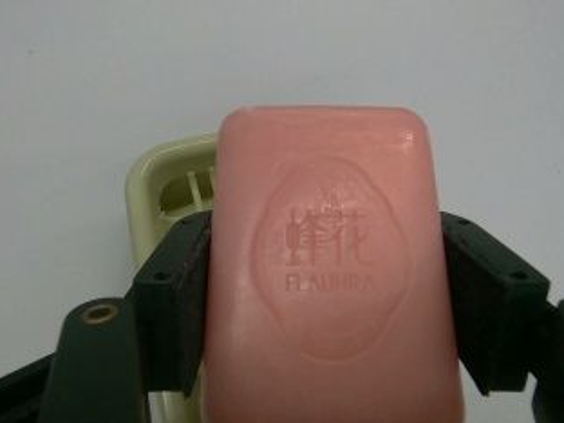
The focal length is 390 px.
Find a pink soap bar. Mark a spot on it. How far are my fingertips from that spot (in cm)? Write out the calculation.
Where the fingertips would meet: pixel (312, 243), depth ≈ 11.4 cm
Pink soap bar: pixel (329, 347), depth ≈ 7.4 cm
Forward = object depth − fingertip depth = 7.4 − 11.4 = -4.0 cm
Right of the fingertips ≈ 0.0 cm
Down from the fingertips ≈ 1.7 cm
Straight-line distance = √(forward² + right² + down²) = √((-4.0)² + 0.0² + 1.7²) = 4.3 cm
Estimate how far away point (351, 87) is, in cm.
21.9
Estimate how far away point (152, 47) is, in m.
0.226
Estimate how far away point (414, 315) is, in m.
0.077
